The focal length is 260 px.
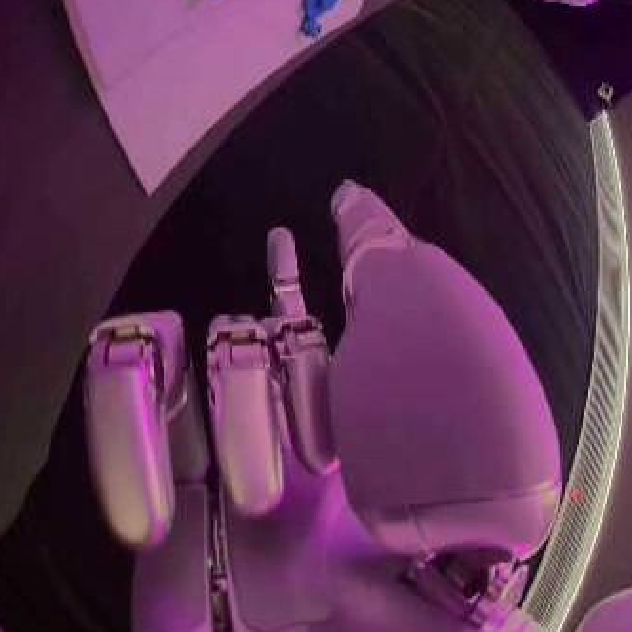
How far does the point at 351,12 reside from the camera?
0.928ft

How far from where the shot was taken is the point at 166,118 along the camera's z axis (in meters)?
0.164

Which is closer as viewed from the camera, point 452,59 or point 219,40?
point 219,40

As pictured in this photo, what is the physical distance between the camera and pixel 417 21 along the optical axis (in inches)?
30.57

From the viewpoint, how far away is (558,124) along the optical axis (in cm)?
89.8

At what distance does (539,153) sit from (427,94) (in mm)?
688

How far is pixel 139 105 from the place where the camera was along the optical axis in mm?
130

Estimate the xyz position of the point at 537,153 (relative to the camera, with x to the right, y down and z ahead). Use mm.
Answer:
(1056, -621, 821)

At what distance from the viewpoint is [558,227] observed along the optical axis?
2.621 ft

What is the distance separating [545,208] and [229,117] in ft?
4.103

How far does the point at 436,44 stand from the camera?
78.4 centimetres

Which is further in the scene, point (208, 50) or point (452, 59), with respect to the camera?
point (452, 59)

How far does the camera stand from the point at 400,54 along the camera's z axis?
72.3 cm

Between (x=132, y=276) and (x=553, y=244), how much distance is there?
1.359m

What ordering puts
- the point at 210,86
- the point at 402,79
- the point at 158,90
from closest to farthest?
the point at 158,90
the point at 210,86
the point at 402,79

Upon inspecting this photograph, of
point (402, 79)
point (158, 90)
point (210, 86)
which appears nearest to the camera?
point (158, 90)

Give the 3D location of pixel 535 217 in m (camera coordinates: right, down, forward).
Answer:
(0.910, -0.318, 0.776)

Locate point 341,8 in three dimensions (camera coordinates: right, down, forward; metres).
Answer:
(0.024, -0.348, 0.255)

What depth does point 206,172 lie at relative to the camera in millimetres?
277

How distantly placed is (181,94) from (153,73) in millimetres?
41

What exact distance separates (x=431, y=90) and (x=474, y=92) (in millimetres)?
284

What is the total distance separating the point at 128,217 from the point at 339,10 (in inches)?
13.61

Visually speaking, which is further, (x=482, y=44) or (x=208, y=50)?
(x=482, y=44)
